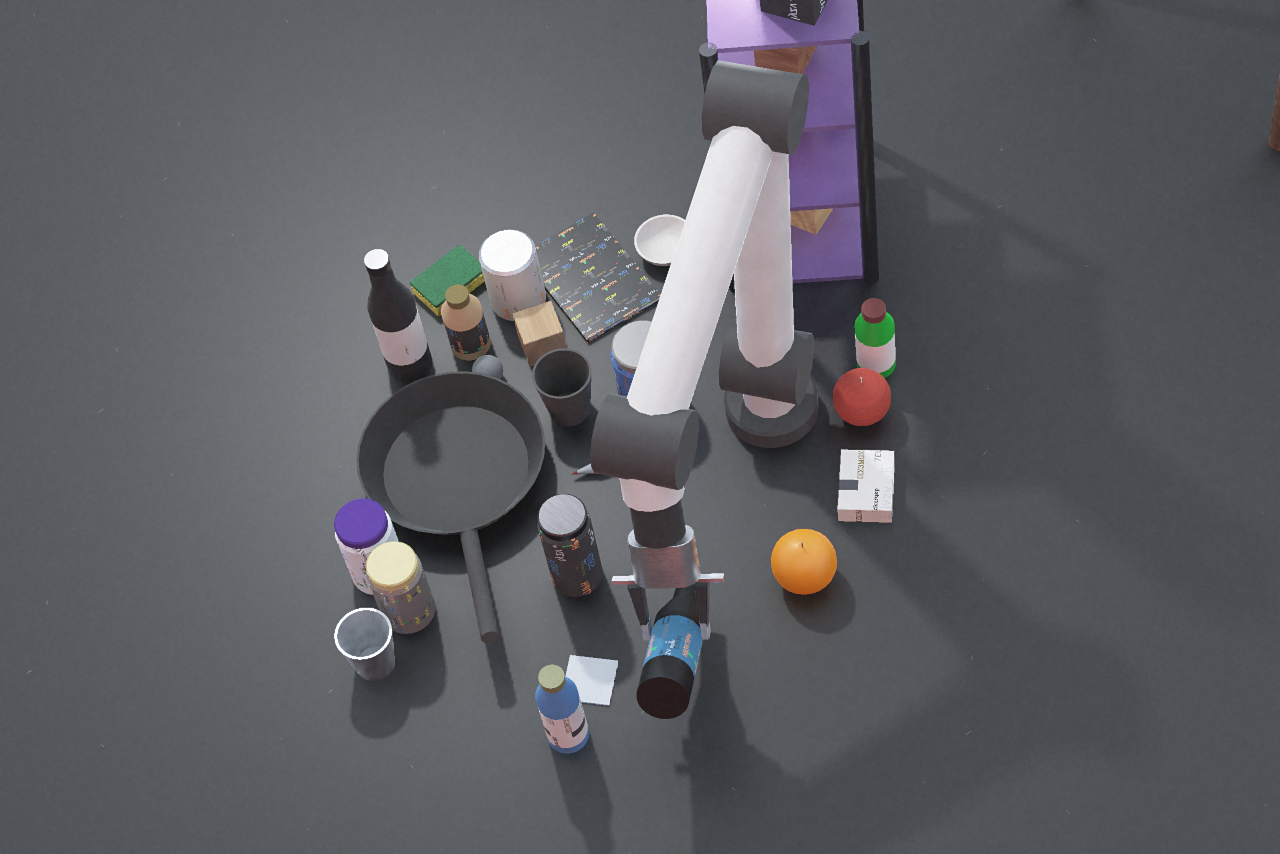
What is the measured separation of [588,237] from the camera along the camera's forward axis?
338.9 cm

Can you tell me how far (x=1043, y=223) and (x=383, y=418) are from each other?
901mm

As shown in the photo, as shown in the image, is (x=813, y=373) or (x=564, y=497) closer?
(x=564, y=497)

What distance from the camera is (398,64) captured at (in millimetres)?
3600

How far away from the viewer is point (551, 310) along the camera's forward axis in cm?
327.7

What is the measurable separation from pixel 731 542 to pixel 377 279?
545 mm

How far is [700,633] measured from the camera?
2926 millimetres

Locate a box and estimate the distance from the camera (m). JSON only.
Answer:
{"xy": [866, 486], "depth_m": 3.114}

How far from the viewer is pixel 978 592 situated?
10.015 feet

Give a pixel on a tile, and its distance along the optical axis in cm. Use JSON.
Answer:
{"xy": [593, 678], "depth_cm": 304.1}

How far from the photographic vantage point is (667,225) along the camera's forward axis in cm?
337.9

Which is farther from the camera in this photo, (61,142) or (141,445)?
(61,142)

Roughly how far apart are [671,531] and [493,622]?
11.96 inches

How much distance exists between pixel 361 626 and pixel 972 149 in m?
1.056

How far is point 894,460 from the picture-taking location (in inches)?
124.12

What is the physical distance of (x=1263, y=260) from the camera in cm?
326.8

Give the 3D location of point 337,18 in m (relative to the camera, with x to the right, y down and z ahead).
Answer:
(-0.436, -0.589, 3.660)

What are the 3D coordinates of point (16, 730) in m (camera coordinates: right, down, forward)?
(-0.759, 0.369, 3.088)

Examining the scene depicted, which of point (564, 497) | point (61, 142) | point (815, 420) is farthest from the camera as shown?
point (61, 142)
